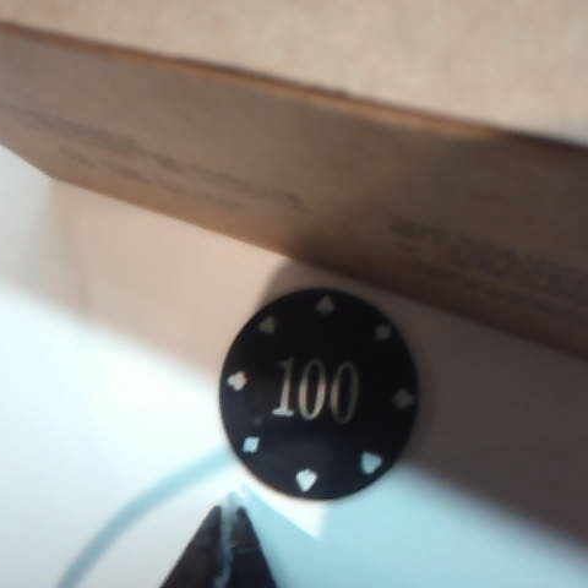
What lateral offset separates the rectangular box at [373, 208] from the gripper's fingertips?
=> 0.7 in right
